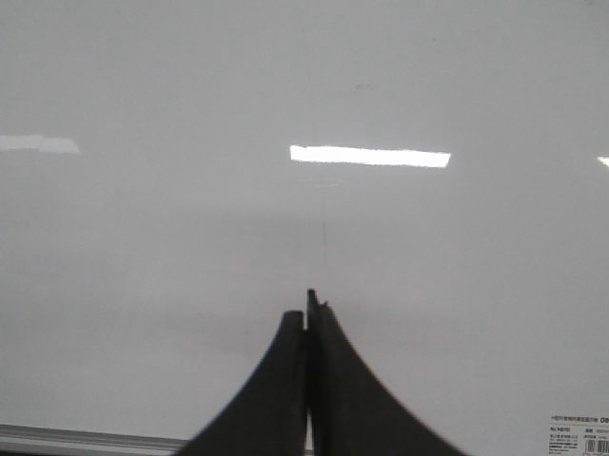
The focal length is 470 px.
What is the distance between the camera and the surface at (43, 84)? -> 12.5 inches
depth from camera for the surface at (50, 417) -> 12.7 inches
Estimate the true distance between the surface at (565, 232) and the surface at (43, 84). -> 14.0 inches
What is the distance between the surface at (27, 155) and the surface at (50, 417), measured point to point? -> 7.1 inches
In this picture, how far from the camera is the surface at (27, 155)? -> 12.5 inches
